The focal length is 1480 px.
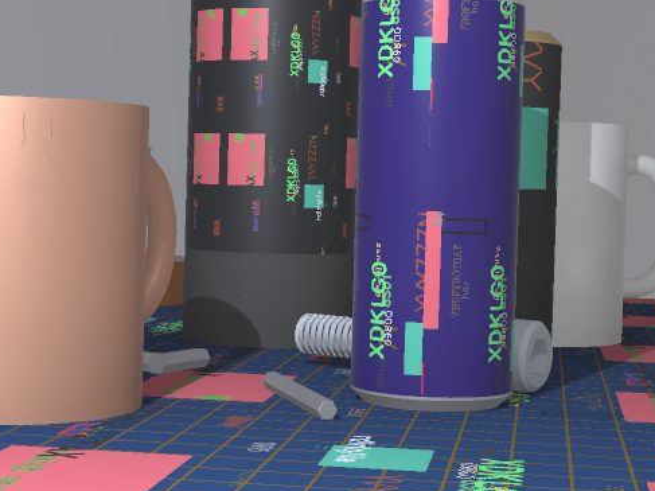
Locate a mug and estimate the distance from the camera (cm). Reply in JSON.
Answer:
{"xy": [12, 257], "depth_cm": 41.5}

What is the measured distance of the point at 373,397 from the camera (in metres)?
0.472

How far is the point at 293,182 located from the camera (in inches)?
24.61

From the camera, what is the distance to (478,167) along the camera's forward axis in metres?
0.461

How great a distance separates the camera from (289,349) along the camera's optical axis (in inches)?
24.63

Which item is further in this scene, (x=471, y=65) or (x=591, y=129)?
(x=591, y=129)

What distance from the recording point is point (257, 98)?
0.622 m

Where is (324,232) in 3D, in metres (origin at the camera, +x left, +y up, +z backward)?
(0.001, 0.006, -0.633)

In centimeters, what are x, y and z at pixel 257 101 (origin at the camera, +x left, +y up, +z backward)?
(2.9, 6.0, -62.2)

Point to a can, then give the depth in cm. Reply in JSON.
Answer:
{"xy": [437, 195], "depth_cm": 45.9}

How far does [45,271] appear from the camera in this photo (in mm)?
418

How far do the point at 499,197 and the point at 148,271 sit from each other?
12.6 cm

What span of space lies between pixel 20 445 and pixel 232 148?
26.0 cm

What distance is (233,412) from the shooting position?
1.485 feet

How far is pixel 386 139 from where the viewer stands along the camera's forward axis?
1.525 ft

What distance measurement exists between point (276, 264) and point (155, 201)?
125 millimetres

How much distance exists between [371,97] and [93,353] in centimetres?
12.0
